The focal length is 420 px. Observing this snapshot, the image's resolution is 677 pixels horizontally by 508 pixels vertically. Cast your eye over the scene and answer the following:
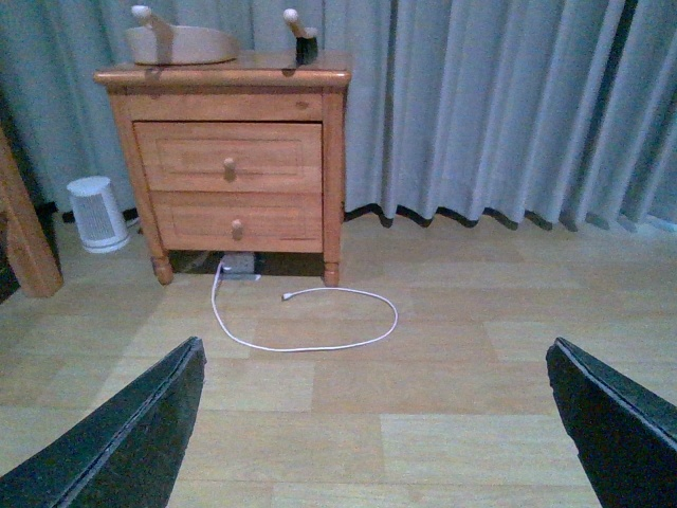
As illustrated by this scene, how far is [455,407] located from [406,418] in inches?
3.69

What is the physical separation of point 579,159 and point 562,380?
1.159 metres

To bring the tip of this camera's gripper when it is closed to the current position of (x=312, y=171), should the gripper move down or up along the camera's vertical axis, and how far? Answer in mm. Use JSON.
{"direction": "up", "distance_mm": 205}

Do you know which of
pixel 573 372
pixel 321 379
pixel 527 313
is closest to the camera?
pixel 573 372

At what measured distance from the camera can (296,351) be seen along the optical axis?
866 mm

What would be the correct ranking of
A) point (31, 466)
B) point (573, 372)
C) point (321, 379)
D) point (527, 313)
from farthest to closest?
point (527, 313) → point (321, 379) → point (573, 372) → point (31, 466)

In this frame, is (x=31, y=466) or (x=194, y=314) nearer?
(x=31, y=466)

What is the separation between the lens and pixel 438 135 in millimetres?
1028

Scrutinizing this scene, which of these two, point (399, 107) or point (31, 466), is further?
point (399, 107)

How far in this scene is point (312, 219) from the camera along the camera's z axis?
95.0cm

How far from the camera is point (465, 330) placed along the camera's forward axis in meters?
0.931

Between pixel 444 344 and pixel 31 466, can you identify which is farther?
pixel 444 344

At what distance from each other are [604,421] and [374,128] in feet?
3.414

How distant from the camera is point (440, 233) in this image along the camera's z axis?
1.268 meters

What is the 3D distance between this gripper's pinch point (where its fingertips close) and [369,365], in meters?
0.763

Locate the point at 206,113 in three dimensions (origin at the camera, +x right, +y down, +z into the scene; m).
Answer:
(-0.256, -0.281, 0.810)

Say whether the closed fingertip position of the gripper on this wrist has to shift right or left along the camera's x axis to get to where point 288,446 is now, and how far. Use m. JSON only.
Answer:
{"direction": "left", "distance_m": 0.092}

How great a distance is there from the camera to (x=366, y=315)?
963 mm

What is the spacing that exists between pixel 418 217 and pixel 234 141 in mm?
615

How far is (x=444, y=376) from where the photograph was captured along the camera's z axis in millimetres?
816

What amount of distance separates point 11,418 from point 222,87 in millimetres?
702

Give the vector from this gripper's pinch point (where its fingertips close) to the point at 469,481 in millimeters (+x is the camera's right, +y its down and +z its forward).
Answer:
(188, 313, 532)

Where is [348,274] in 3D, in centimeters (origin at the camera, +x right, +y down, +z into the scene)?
(2.4, 4.0, 109.9)

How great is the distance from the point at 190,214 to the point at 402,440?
64.6cm

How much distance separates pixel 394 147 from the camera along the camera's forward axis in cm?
106.8

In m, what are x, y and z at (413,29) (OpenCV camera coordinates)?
(0.169, -0.529, 0.962)

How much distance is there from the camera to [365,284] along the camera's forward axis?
3.496ft
